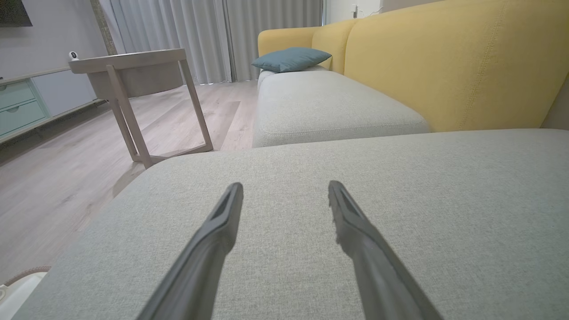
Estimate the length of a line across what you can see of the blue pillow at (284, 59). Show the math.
True size ≈ 63.9 cm
Endpoints: (252, 62), (331, 56)
Apparent size = √((331 - 252)² + (62 - 56)²) = 79 px
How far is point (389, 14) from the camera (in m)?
1.006
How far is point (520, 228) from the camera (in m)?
0.231
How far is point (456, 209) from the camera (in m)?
0.261
